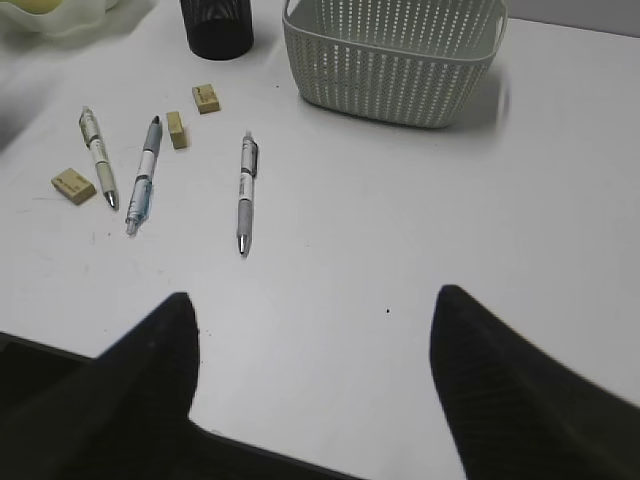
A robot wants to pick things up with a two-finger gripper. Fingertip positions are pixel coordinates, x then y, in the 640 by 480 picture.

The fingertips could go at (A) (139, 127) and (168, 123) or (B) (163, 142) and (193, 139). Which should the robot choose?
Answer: B

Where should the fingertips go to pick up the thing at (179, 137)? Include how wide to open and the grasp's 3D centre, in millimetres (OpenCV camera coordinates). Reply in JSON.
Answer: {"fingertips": [[159, 137], [195, 131]], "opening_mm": 35, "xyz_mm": [-142, -85, 483]}

